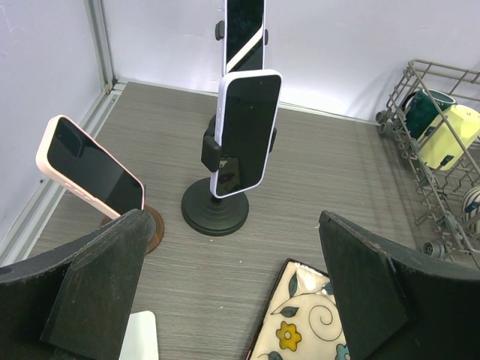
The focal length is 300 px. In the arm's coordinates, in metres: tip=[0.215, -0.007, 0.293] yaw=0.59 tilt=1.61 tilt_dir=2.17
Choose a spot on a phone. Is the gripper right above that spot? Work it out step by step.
Phone: at (70, 157)
Spot straight below the gripper: (200, 349)
Offset right in the picture ≈ -0.152 m
Offset up in the picture ≈ 0.131 m
Picture right, in the arm's axes = (cos(yaw), sin(yaw)) = (cos(0.59), sin(0.59)) = (0.831, 0.556)
Picture up, in the arm's axes = (-sin(yaw), cos(yaw)) = (-0.556, 0.831)
Move = offset right × picture right + offset up × picture up = -0.152 × (0.831, 0.556) + 0.131 × (-0.556, 0.831) = (-0.199, 0.024) m
Target = tip + move = (0.215, -0.007) + (-0.199, 0.024) = (0.016, 0.017) m
Distance to move = √((-0.199)² + 0.024²) = 0.200 m
Lined up (within 0.02 m)? 0.200 ≥ 0.02, so no
